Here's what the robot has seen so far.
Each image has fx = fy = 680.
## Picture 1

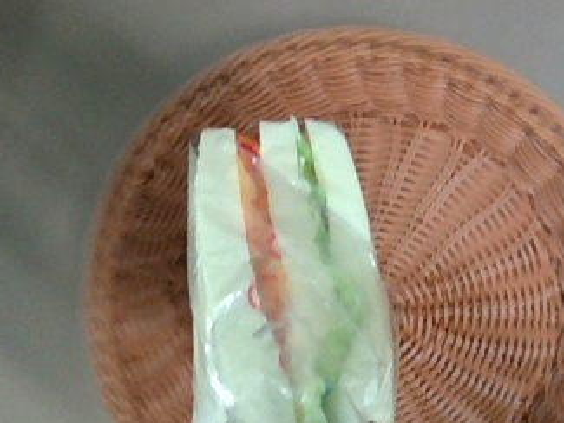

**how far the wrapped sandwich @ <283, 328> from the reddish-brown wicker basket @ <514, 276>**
around 24.1 cm

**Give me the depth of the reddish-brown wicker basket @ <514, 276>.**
around 35.1 cm

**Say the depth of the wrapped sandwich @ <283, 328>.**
around 14.5 cm

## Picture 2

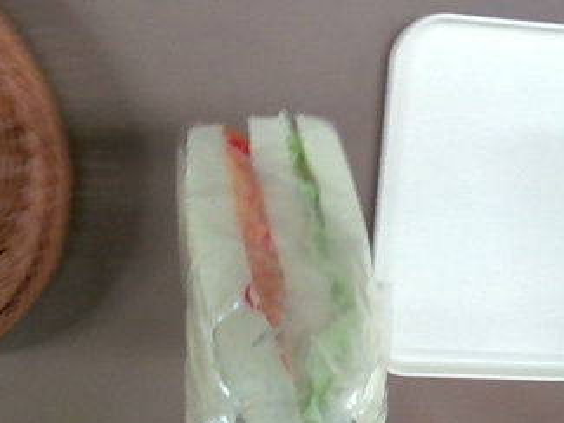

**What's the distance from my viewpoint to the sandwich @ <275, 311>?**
around 15.9 cm

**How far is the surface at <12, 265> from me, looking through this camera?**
around 46.3 cm

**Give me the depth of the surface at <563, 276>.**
around 48.0 cm

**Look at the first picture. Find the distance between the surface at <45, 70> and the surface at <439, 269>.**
around 26.4 cm

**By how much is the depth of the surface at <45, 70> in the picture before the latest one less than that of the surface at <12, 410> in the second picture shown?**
11.7 cm

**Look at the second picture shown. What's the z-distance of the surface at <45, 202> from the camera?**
around 43.4 cm

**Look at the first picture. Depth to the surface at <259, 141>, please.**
around 18.3 cm

